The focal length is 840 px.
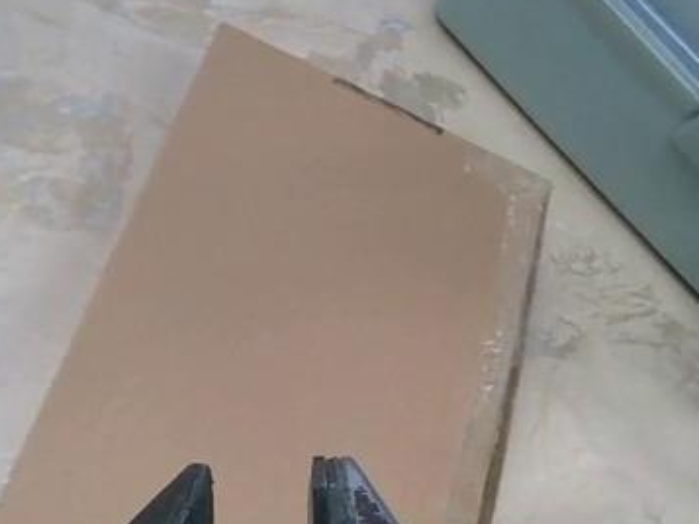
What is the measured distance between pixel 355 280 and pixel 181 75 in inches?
6.60

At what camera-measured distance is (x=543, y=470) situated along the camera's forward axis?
44.2 cm

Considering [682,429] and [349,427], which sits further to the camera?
[682,429]

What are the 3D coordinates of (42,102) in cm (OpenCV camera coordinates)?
(-15.3, -7.9, 42.0)

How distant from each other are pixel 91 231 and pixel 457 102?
241 mm

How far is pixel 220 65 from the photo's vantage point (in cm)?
39.3

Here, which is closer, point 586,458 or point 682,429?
point 586,458

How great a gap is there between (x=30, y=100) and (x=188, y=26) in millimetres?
102

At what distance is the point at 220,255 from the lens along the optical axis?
1.155 feet

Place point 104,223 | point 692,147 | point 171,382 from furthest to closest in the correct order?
point 692,147, point 104,223, point 171,382

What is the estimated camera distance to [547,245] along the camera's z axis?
0.51 metres

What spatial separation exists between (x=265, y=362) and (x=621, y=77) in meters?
0.26

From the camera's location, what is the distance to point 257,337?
0.34 metres

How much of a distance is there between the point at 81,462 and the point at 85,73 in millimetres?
223

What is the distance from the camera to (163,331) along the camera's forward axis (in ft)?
1.08

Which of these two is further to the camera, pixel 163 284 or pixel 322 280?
pixel 322 280

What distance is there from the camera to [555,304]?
0.49m

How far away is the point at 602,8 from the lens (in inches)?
17.63

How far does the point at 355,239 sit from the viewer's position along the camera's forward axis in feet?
1.25

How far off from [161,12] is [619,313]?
316 mm

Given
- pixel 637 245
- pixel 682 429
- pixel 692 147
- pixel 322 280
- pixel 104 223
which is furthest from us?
pixel 637 245

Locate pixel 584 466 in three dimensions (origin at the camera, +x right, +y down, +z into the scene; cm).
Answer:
(12.7, 11.1, 45.3)

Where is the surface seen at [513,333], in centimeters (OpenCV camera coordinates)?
(7.6, 3.4, 39.2)
